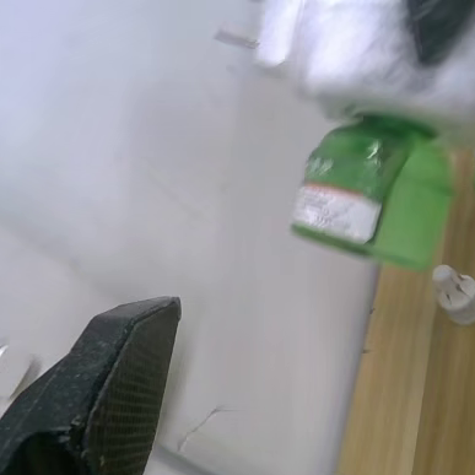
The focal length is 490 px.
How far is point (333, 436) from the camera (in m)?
0.32
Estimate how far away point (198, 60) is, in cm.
29.5
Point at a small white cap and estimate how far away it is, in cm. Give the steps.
Location: (457, 295)
Endpoints: (441, 307), (473, 279)
Span in the image = sqrt((473 - 441)**2 + (307 - 279)**2) = 43 px
Real span ~ 2.8 cm
Distance from the camera = focal length * real span / span in the image = 490 * 2.8 / 43 = 31.9 cm
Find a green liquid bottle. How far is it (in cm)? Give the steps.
Location: (376, 198)
Endpoints: (305, 165), (448, 206)
Span in the image = sqrt((448 - 305)**2 + (206 - 165)**2) = 149 px
Real span ~ 4.6 cm
Distance from the camera = focal length * real span / span in the image = 490 * 4.6 / 149 = 15.1 cm
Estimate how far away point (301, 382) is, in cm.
30.7
